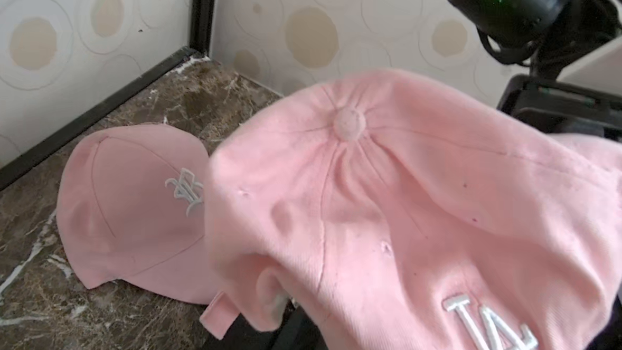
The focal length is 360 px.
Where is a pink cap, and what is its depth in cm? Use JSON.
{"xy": [130, 191], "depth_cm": 35.9}
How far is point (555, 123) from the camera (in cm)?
19.1
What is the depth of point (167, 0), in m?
0.595
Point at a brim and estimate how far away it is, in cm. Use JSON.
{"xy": [183, 279], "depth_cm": 38.9}
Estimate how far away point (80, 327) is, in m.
0.344
